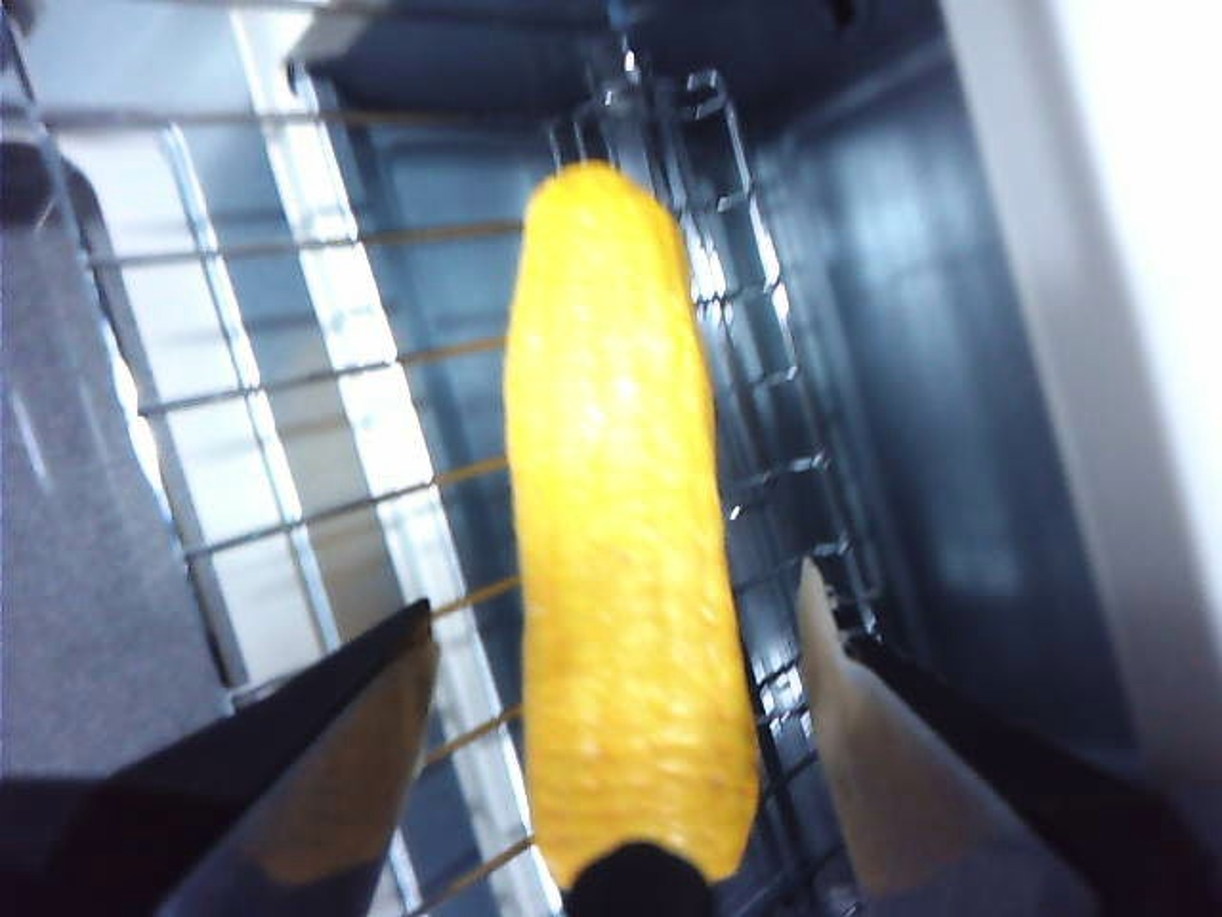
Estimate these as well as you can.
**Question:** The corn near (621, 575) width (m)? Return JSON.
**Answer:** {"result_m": 0.033}

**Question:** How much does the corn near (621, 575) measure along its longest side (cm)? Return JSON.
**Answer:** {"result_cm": 10.8}

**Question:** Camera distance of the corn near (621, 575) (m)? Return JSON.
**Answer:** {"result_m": 0.132}

